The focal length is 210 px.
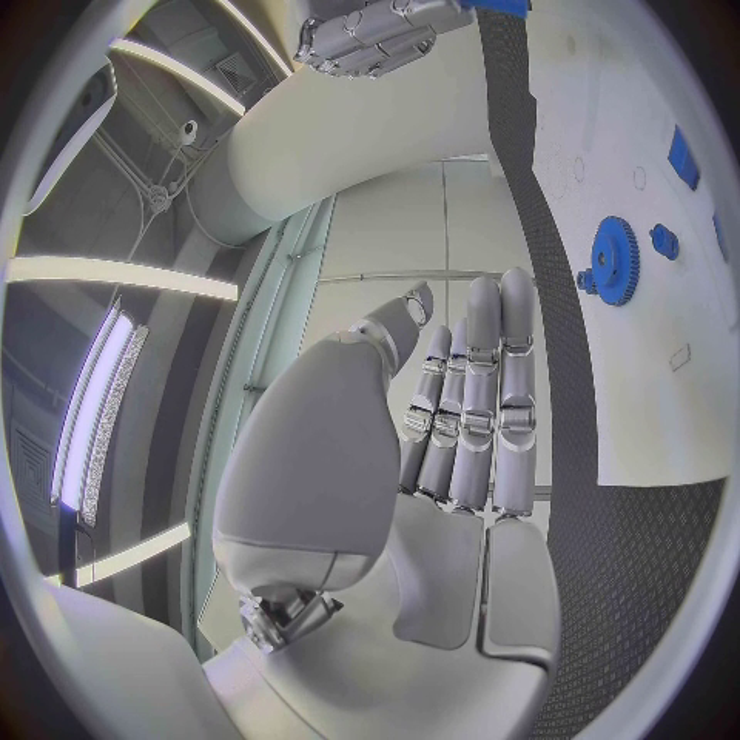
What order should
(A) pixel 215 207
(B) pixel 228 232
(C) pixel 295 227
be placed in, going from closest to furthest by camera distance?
(A) pixel 215 207 < (B) pixel 228 232 < (C) pixel 295 227

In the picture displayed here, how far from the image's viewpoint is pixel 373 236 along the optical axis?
129.0 centimetres

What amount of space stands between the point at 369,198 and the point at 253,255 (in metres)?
1.20

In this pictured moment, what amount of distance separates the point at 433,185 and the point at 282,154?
3.444ft

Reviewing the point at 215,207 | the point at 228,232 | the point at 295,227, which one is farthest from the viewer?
the point at 295,227

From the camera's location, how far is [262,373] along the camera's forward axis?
173.9cm

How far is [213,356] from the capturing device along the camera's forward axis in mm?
1354

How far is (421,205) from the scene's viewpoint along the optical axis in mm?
1230

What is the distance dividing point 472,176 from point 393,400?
4.512ft

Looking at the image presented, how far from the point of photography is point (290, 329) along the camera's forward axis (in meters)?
1.81

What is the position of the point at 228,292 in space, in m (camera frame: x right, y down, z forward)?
(-1.017, -0.446, 1.235)

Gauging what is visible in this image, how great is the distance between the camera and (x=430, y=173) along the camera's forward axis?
1289mm

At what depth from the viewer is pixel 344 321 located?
3.844 ft

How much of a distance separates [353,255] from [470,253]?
0.73 metres

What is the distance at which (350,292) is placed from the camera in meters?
1.23

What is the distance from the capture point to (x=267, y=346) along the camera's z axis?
6.009ft

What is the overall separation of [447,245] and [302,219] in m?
1.96

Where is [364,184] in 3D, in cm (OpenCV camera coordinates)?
(-7.5, -124.0, 148.1)

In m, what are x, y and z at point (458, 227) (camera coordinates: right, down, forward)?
(0.513, -0.697, 1.099)

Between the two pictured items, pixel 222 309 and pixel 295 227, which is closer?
pixel 222 309

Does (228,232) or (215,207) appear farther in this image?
(228,232)

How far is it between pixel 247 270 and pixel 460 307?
1835 mm
